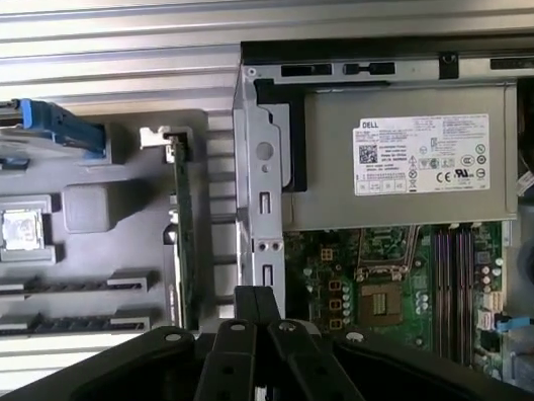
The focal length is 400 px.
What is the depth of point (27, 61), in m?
0.369
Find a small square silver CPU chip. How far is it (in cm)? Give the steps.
Position in the image: (20, 224)
Opposite edges: (21, 209), (23, 249)
Size in pixels = √((23 − 21)² + (249 − 209)²) = 40 px
Real size ≈ 3.6 cm
Distance = focal length × real size / size in pixels = 400 × 3.6 / 40 = 36.0 cm
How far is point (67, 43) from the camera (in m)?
0.368
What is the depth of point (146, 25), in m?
0.368
